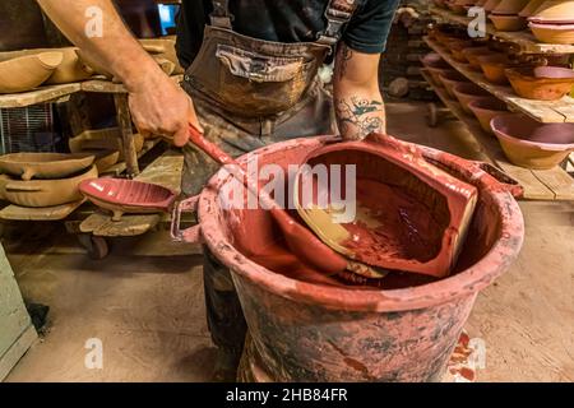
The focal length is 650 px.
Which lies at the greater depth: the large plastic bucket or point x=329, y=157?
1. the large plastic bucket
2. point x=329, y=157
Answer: 2
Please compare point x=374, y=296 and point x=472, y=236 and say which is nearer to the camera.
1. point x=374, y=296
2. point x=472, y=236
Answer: 1
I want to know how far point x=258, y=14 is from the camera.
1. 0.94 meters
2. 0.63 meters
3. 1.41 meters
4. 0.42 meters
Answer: 3
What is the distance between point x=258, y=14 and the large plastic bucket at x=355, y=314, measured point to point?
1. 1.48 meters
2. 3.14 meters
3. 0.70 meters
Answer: 3
